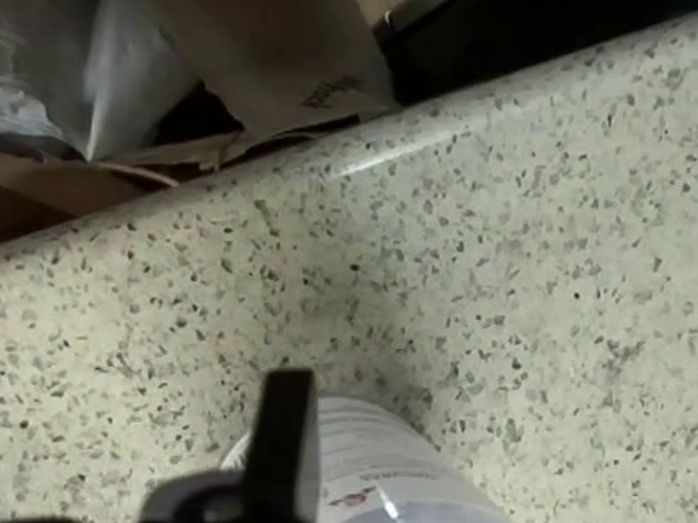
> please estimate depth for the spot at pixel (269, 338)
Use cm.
36.9 centimetres
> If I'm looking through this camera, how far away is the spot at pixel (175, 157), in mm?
655 millimetres
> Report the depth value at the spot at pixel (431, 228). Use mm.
377 millimetres
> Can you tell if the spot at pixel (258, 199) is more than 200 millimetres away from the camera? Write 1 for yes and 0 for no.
1
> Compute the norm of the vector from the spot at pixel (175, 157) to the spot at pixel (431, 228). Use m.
0.315 metres
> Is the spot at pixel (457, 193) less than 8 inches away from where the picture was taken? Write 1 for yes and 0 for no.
0
